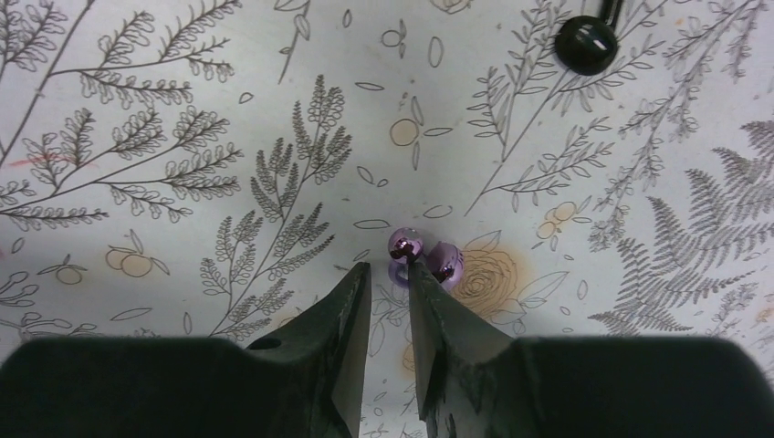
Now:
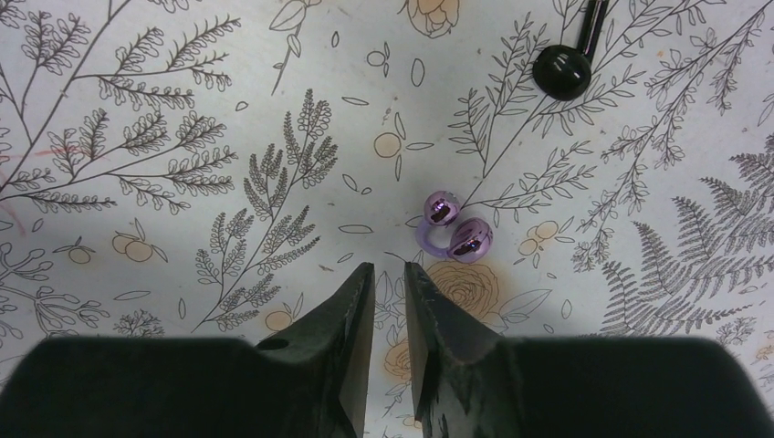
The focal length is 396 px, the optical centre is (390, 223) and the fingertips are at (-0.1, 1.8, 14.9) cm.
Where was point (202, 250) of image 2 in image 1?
[207, 259]
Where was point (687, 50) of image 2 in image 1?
[705, 17]
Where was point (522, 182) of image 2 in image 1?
[541, 163]
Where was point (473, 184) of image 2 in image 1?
[492, 169]
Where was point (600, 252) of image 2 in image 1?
[615, 230]
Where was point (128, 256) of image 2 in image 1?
[124, 272]
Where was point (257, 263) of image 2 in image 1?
[268, 268]
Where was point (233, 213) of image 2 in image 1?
[240, 216]
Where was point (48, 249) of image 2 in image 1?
[32, 271]
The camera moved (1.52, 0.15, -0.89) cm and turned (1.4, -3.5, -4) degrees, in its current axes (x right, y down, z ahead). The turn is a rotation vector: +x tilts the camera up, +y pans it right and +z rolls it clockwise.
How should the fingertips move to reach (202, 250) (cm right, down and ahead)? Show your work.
In image 1: (207, 259)
Lens distortion: small
Without the rotation = (207, 259) rotated by (-1.4, 3.5, 4) degrees = (233, 256)
Disparity in x = 233 - 202 = 31 px
Pixels from centre = 233 - 390 = -157 px
Depth = (focal length · move right - pixels from centre · move ahead) / disparity = (396 · 1.52 - (-157) · (-0.89)) / 31 = (601.92 - 139.73) / 31 = 462.19 / 31 = 14.9 cm
Right of the camera = (x - centre x) · depth / focal length = (202 - 390) · 14.9 / 396 = -7.1 cm
Down from the camera = (y - centre y) · depth / focal length = (250 - 223) · 14.9 / 396 = 1.0 cm
Offset = (right, down, depth) - fingertips = (-7.1, 1.0, 14.9) - (-0.1, 1.8, 14.9) = (-7.0, -0.8, 0.0) cm
Between the fingers? no
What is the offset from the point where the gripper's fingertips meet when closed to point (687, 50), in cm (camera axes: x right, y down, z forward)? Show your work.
In image 1: (705, 17)
Lens distortion: small
Without the rotation = (705, 17) rotated by (-1.4, 3.5, 4) degrees = (757, 43)
Disparity in x = 757 - 687 = 70 px
Pixels from centre = 757 - 390 = 367 px
Depth = (focal length · move right - pixels from centre · move ahead) / disparity = (396 · 1.52 - 367 · (-0.89)) / 70 = (601.92 - (-326.63)) / 70 = 928.55 / 70 = 13.3 cm
Right of the camera ≈ 10.1 cm
Down from the camera ≈ -5.9 cm
Offset = (right, down, depth) - fingertips = (10.1, -5.9, 13.3) - (-0.1, 1.8, 14.9) = (10.2, -7.7, -1.6) cm
Between the fingers? no
